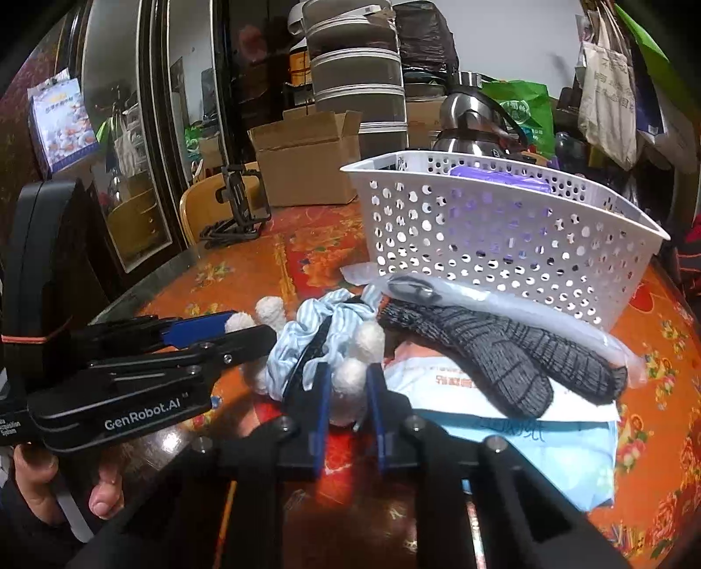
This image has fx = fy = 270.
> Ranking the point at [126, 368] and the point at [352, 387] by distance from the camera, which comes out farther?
The point at [352, 387]
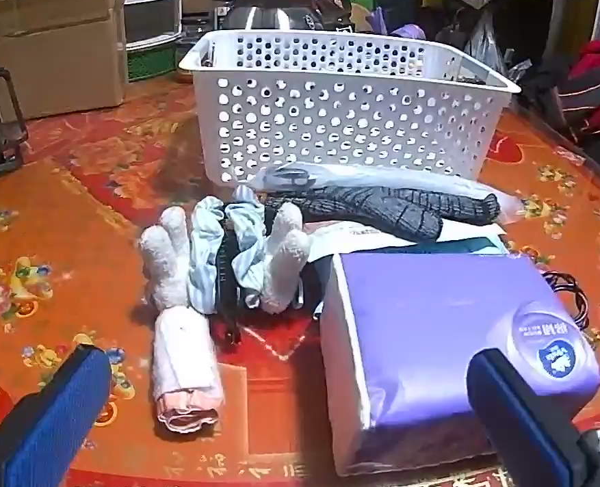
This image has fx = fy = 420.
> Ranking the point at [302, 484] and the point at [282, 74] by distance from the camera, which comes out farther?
The point at [282, 74]
